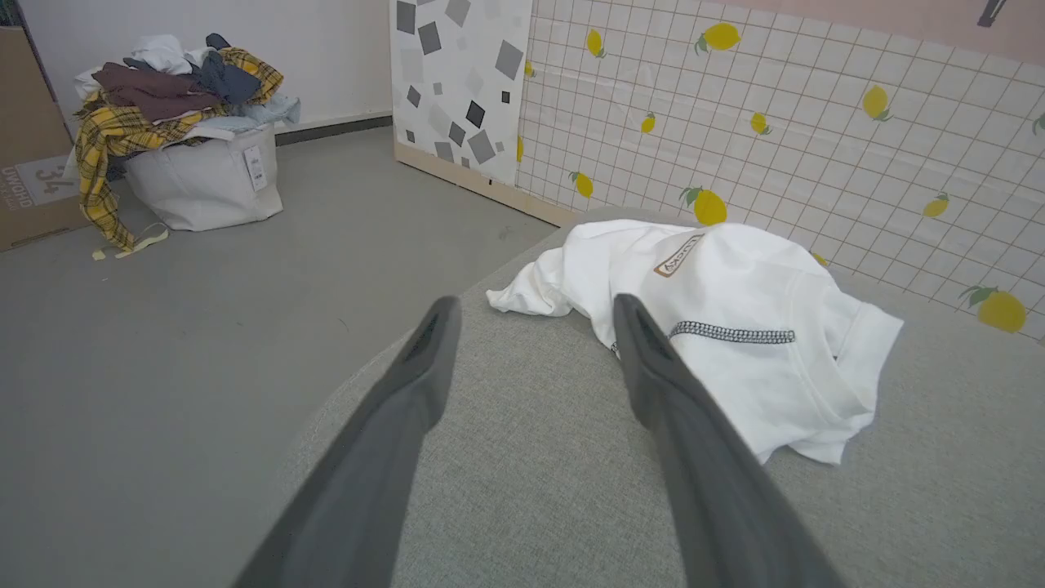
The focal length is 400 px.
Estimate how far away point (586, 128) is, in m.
1.07
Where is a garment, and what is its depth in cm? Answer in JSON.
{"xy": [781, 344], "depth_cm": 23.8}
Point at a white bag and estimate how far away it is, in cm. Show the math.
Pixel: (190, 182)
Opposite edges: (139, 198), (276, 170)
Apparent span = √((276 − 139)² + (198 − 170)²) = 140 px
Real span ≈ 35.0 cm
Distance = focal length × real span / apparent span = 400 × 35.0 / 140 = 100.0 cm
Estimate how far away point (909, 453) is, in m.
0.24
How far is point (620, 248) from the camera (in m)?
0.33
